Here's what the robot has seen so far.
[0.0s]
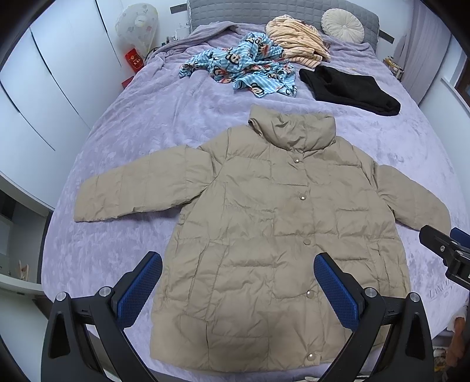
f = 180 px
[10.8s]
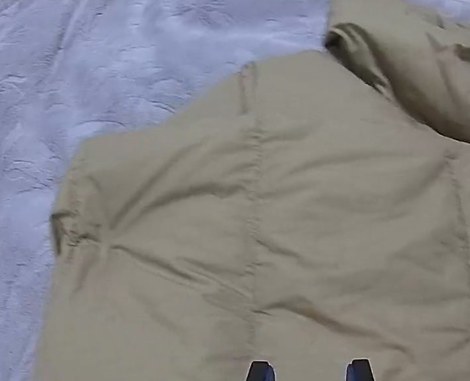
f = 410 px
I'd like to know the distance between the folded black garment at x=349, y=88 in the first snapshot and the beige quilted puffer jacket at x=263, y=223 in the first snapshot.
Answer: Approximately 0.645 meters.
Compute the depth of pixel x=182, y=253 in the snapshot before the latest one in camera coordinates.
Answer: Looks like 0.308 meters.
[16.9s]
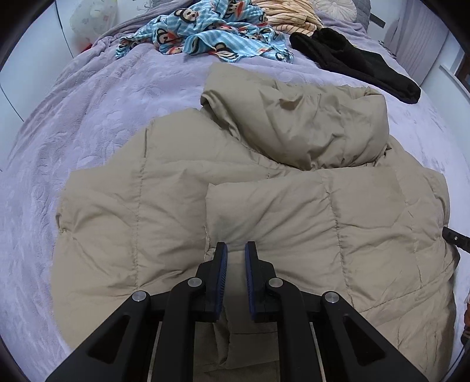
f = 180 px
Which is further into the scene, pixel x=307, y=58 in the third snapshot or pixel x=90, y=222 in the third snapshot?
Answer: Pixel x=307, y=58 in the third snapshot.
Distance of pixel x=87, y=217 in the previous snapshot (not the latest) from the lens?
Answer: Approximately 0.190 meters.
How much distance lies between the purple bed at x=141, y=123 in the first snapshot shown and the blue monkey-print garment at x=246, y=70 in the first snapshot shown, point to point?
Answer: Looks like 0.441 meters.
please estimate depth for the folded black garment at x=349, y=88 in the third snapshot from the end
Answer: Estimated at 0.507 meters.
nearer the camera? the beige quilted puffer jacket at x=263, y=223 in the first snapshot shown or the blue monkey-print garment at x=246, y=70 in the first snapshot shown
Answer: Should be the beige quilted puffer jacket.
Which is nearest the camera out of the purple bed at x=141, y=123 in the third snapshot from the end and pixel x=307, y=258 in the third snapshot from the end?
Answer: Pixel x=307, y=258 in the third snapshot from the end is the nearer one.
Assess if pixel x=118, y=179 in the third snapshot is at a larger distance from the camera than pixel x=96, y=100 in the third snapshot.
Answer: no
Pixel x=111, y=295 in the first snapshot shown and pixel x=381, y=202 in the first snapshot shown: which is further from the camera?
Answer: Pixel x=381, y=202 in the first snapshot shown is the farther one.
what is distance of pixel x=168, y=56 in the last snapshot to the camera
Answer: Pixel x=168, y=56 in the last snapshot sits about 0.286 meters away.
